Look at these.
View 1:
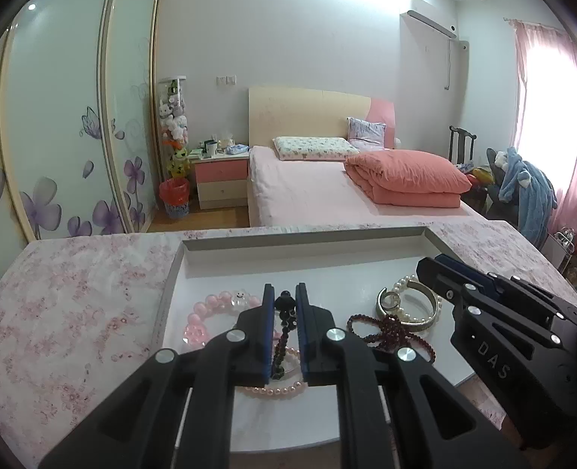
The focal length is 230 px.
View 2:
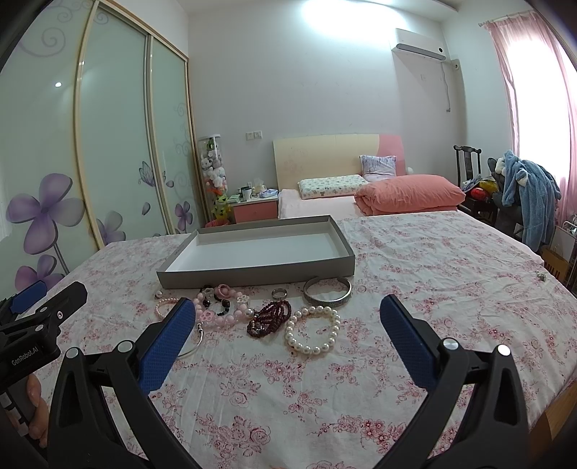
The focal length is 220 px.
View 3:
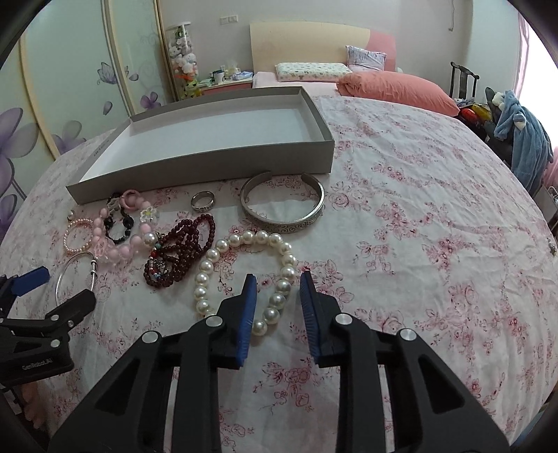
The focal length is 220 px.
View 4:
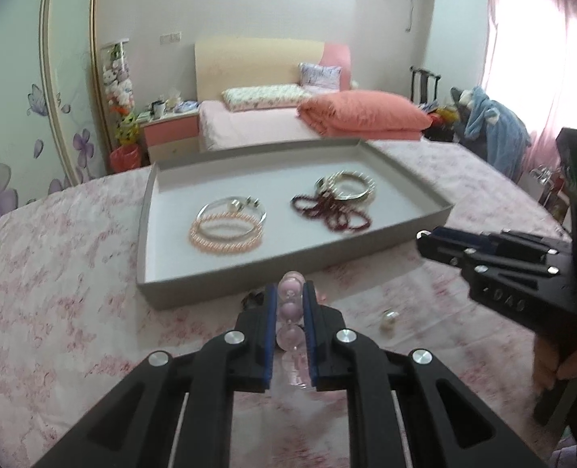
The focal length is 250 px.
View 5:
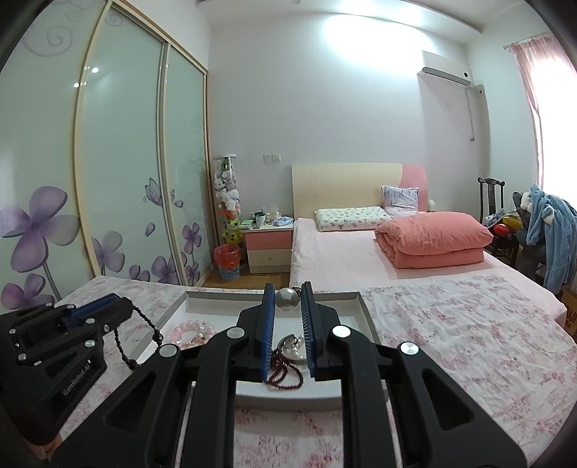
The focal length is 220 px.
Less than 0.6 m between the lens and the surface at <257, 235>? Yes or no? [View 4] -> Yes.
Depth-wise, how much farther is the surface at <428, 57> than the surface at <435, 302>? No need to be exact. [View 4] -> The difference in camera distance, the surface at <428, 57> minus the surface at <435, 302>, is 1.9 m.
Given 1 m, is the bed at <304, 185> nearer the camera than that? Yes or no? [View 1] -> No.
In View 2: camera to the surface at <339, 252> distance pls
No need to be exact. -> Measured from the camera, the surface at <339, 252> is 0.4 m away.
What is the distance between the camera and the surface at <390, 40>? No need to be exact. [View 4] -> Along the camera's viewing axis, the surface at <390, 40> is 2.0 m out.
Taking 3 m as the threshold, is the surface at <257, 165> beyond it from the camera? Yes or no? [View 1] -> No.
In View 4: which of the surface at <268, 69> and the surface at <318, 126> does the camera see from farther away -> Ranking the surface at <268, 69> and the surface at <318, 126> by depth, the farther comes out as the surface at <268, 69>.
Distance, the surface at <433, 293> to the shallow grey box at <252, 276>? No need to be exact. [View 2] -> The vector from the surface at <433, 293> to the shallow grey box at <252, 276> has a length of 0.3 m.
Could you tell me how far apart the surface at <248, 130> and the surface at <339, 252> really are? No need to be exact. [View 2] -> The real-world distance between the surface at <248, 130> and the surface at <339, 252> is approximately 2.2 m.
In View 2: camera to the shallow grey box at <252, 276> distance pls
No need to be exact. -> The camera sees the shallow grey box at <252, 276> at a depth of 0.3 m.
